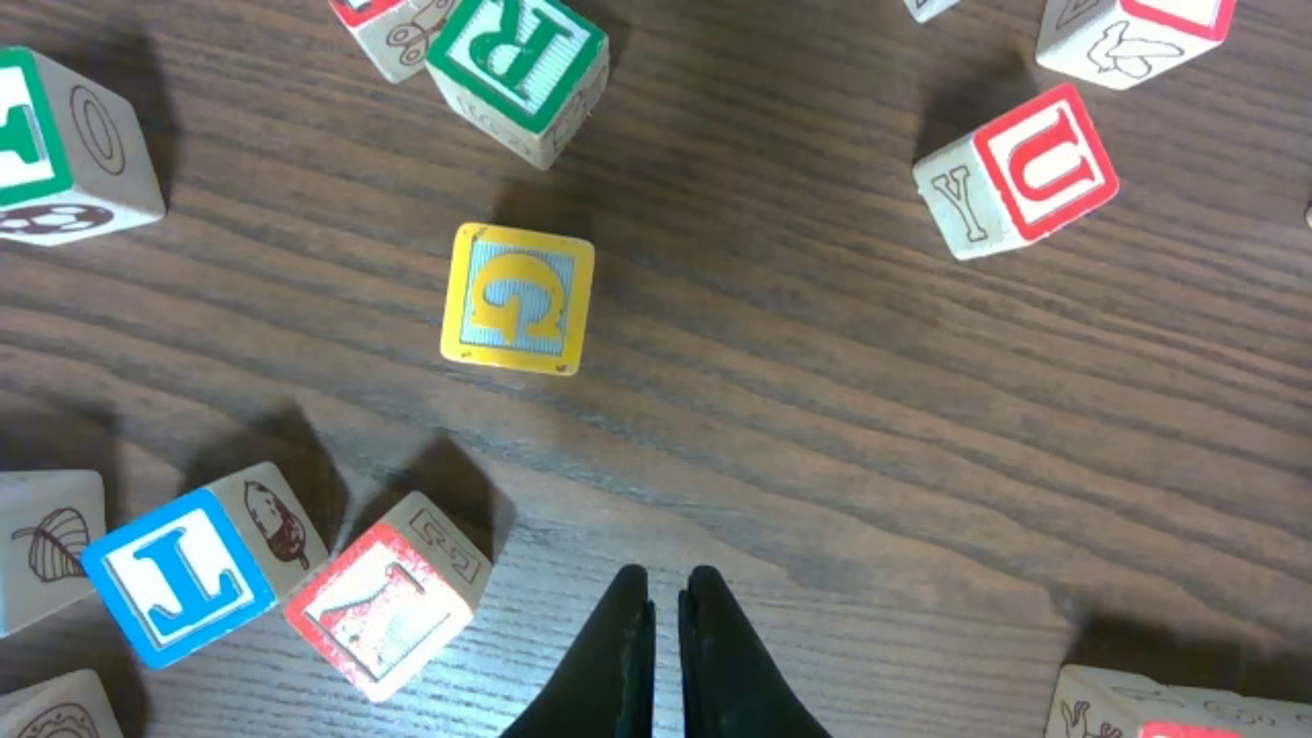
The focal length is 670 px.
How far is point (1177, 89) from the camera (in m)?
0.193
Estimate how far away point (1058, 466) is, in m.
0.193
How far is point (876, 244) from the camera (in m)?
0.184
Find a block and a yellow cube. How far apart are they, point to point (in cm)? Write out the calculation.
Block: at (78, 187), depth ≈ 13.6 cm
Yellow cube: at (521, 269), depth ≈ 14.4 cm
Offset across the image ≈ 9.1 cm
Depth offset = 14.4 - 13.6 = 0.8 cm
Distance = √(offset across the image² + depth offset²) = √(9.1² + 0.8²) = 9.1 cm
